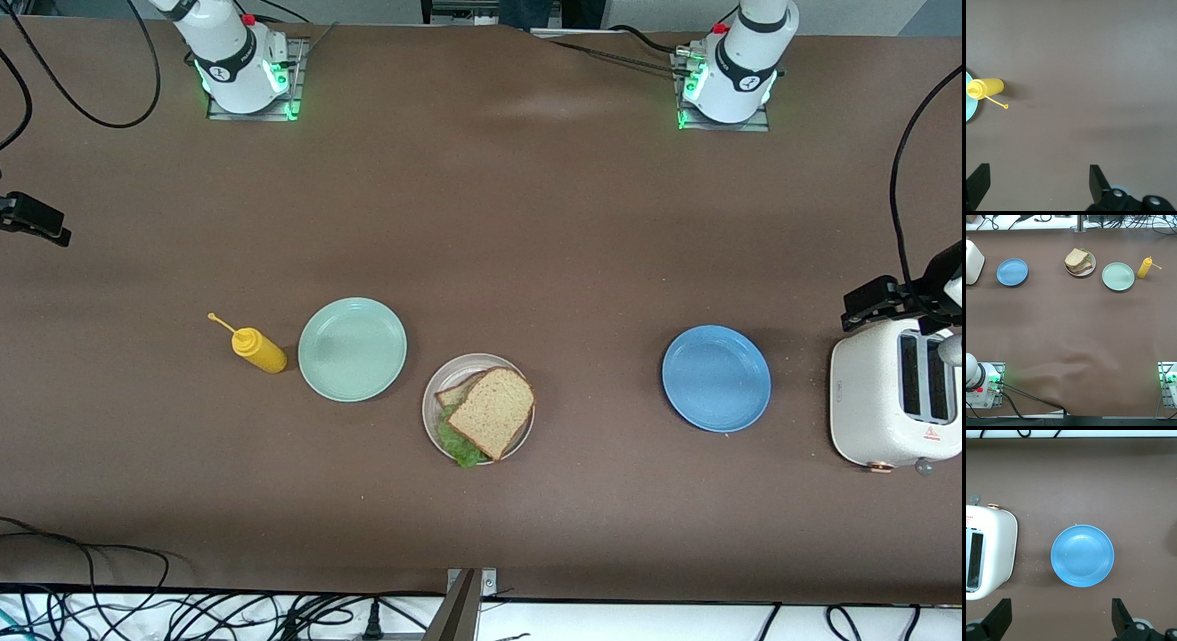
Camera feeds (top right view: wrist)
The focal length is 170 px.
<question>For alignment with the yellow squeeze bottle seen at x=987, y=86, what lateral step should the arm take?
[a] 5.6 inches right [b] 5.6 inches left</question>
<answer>b</answer>
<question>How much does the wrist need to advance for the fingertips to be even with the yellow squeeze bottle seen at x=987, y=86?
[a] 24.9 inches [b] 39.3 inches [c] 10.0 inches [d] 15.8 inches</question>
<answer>c</answer>
